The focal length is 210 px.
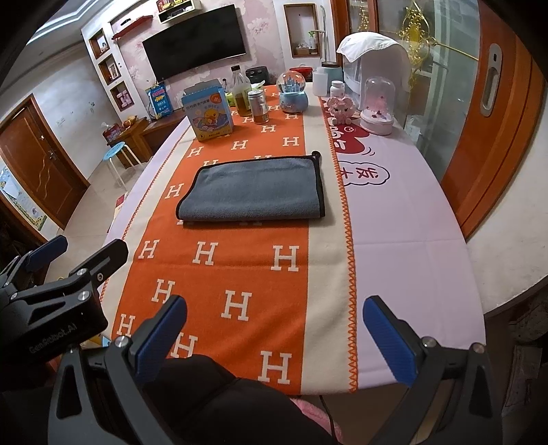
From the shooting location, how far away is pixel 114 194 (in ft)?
6.428

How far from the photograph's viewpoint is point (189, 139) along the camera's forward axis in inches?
26.01

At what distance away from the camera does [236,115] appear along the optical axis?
0.706m

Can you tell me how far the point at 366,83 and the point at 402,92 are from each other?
0.181m

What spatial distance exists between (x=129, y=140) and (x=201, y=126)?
7.063ft

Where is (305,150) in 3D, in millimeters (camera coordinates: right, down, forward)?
(79, -222, 508)

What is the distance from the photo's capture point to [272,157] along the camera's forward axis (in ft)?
1.597

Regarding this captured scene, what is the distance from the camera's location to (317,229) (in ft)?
1.212

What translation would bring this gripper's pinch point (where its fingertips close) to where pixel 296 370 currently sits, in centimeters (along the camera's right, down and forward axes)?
(2.9, 14.9, 11.6)

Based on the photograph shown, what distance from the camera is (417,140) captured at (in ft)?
2.235

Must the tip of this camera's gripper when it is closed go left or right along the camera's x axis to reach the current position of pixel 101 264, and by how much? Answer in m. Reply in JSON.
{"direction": "left", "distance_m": 0.111}

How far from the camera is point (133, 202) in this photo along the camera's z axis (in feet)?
1.695

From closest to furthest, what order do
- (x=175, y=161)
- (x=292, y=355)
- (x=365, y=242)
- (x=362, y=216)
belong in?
(x=292, y=355) → (x=365, y=242) → (x=362, y=216) → (x=175, y=161)

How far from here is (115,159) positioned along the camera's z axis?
2.302 metres

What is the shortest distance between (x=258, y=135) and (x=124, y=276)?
21.00 inches

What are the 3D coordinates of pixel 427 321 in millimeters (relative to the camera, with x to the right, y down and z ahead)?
(239, 136, 244)

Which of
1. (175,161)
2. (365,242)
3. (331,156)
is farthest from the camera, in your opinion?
(175,161)

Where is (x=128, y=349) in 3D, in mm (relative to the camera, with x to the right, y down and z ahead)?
(-61, 48, 62)

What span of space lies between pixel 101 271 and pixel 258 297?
24.7cm

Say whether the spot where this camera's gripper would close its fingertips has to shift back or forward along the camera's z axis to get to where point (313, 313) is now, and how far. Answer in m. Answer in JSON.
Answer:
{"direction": "forward", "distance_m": 0.158}

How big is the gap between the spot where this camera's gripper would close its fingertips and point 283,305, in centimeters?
18.7

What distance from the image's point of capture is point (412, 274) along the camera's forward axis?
292mm

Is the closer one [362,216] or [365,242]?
[365,242]

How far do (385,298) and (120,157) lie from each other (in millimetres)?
3097

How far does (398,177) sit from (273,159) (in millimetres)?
304

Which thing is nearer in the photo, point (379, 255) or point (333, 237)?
point (379, 255)

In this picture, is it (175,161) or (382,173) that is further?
(175,161)
